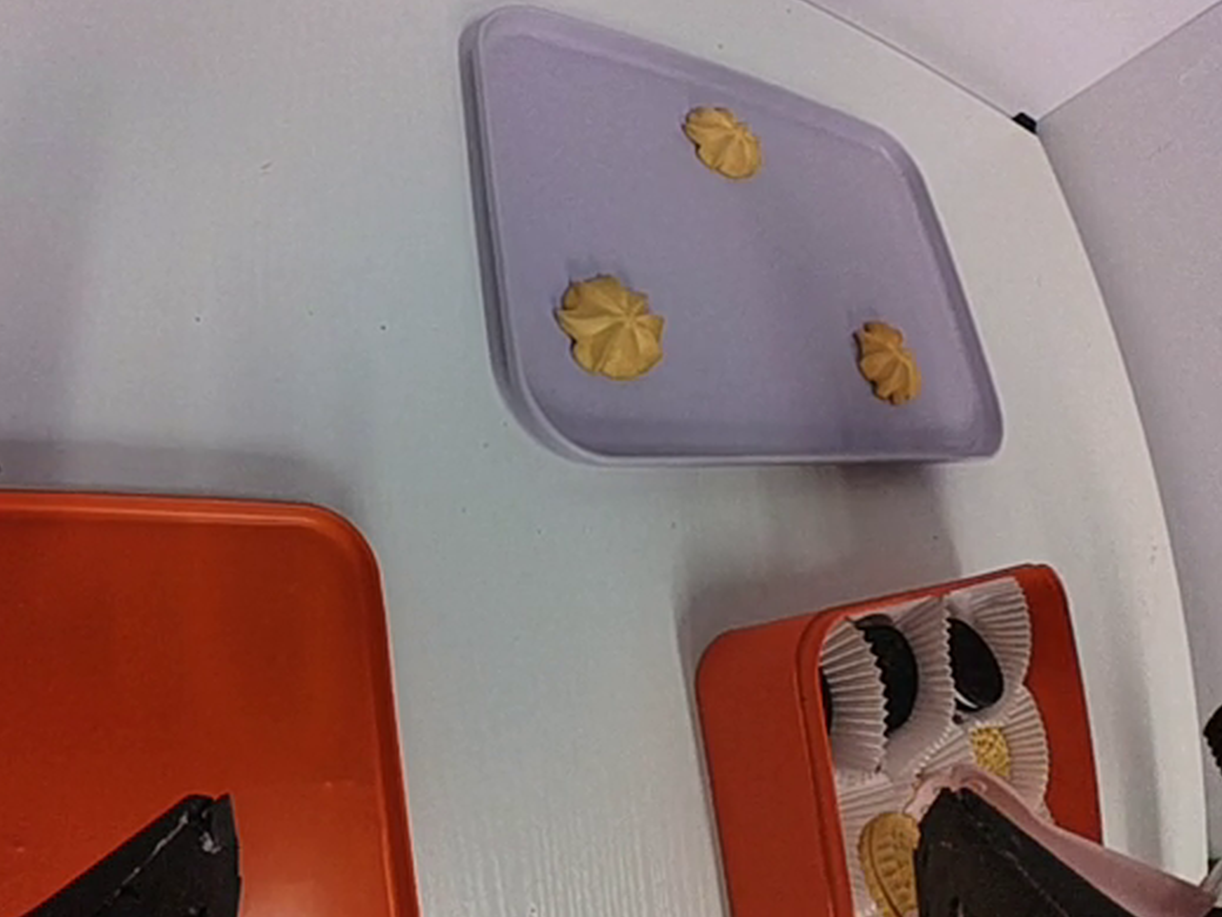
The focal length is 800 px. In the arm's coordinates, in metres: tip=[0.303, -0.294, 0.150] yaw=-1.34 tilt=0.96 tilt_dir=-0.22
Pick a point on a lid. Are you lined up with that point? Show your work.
Lid: at (76, 661)
Spot straight below the gripper: (320, 788)
Offset right in the image ≈ -0.071 m
Offset up in the image ≈ 0.028 m
Image right, in the arm's axes = (cos(yaw), sin(yaw)) = (cos(-1.34), sin(-1.34)) = (0.229, -0.973)
Image up, in the arm's axes = (-sin(yaw), cos(yaw)) = (0.973, 0.229)
Move = offset right · image right + offset up · image up = -0.071 · (0.229, -0.973) + 0.028 · (0.973, 0.229) = (0.011, 0.075) m
Goal = tip + move = (0.303, -0.294) + (0.011, 0.075) = (0.314, -0.219) m
Length of the move = √(0.011² + 0.075²) = 0.076 m
Lined up (within 0.02 m)? 0.076 ≥ 0.02, so no
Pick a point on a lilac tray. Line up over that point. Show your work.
Lilac tray: at (760, 269)
Spot straight below the gripper: (320, 788)
Offset right in the image ≈ 0.178 m
Offset up in the image ≈ 0.226 m
Image right, in the arm's axes = (cos(yaw), sin(yaw)) = (cos(-1.34), sin(-1.34)) = (0.229, -0.973)
Image up, in the arm's axes = (-sin(yaw), cos(yaw)) = (0.973, 0.229)
Move = offset right · image right + offset up · image up = 0.178 · (0.229, -0.973) + 0.226 · (0.973, 0.229) = (0.261, -0.121) m
Goal = tip + move = (0.303, -0.294) + (0.261, -0.121) = (0.564, -0.415) m
Length of the move = √(0.261² + (-0.121)²) = 0.288 m
Lined up before the move (within 0.02 m)? 0.288 ≥ 0.02, so no
